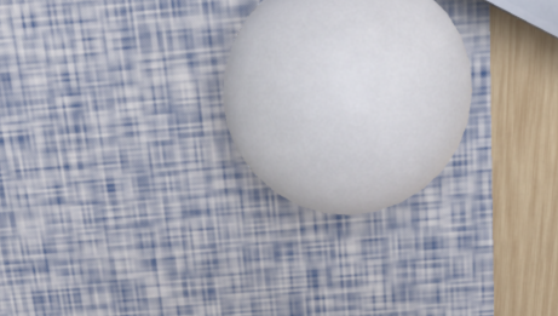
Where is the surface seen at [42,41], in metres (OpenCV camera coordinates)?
(-0.073, -0.036, 0.265)

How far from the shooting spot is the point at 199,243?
28.3cm

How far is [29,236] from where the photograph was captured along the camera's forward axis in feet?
0.926

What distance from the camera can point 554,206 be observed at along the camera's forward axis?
0.284 metres

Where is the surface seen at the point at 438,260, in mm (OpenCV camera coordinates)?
(53, 34, 286)

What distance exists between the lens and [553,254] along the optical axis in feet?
0.946

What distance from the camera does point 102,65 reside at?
0.878 feet

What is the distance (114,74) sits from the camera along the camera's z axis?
0.268 m

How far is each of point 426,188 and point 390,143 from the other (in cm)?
7.6

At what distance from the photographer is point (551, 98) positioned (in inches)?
10.80

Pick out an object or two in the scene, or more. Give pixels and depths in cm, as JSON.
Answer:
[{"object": "ball", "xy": [347, 90], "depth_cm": 20.3}]

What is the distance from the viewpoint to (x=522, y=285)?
291mm
